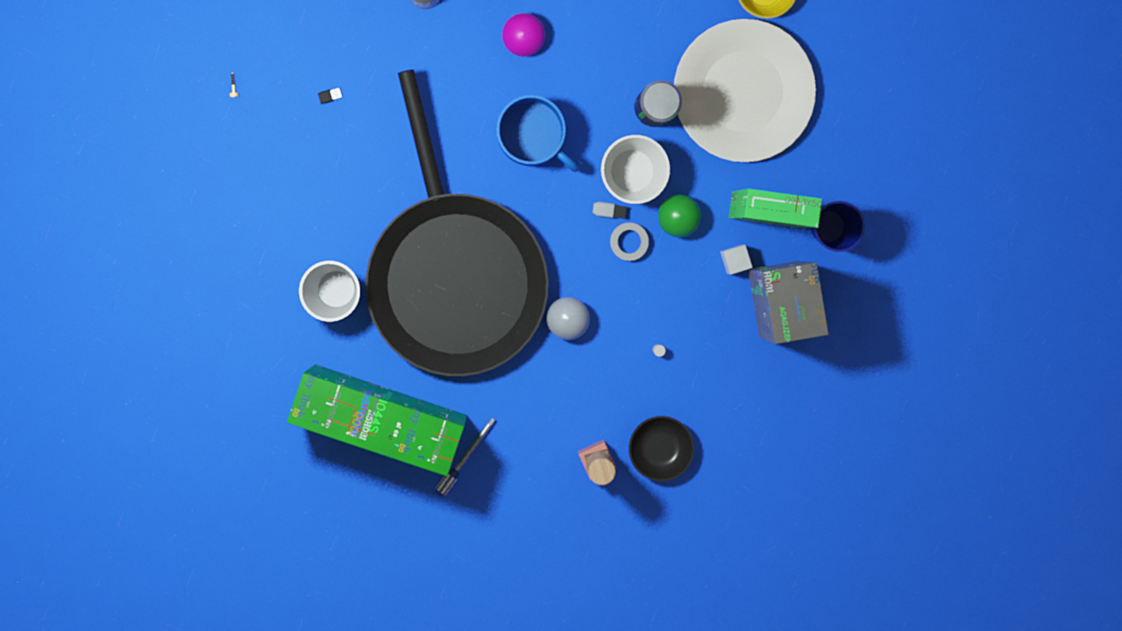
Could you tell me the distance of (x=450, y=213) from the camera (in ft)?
8.808

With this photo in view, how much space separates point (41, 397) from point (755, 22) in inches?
42.07

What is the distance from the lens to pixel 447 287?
269.2cm

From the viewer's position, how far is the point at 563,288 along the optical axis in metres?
2.700

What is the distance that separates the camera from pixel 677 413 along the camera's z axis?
8.895 ft

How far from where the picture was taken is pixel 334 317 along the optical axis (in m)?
2.592

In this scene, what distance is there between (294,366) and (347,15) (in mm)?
472

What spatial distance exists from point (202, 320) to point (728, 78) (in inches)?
30.34

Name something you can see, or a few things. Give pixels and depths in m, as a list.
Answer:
- block (735, 259): 2.663 m
- pan (453, 272): 2.691 m

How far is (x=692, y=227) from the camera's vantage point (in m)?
2.655

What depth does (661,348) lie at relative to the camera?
8.795 ft

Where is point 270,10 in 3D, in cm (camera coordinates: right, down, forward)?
(-38.4, -40.4, 267.4)

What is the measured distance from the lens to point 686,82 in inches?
105.44

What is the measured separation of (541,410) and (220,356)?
43.3 cm

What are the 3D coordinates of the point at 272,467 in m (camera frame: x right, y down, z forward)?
(-0.385, 0.203, 2.700)
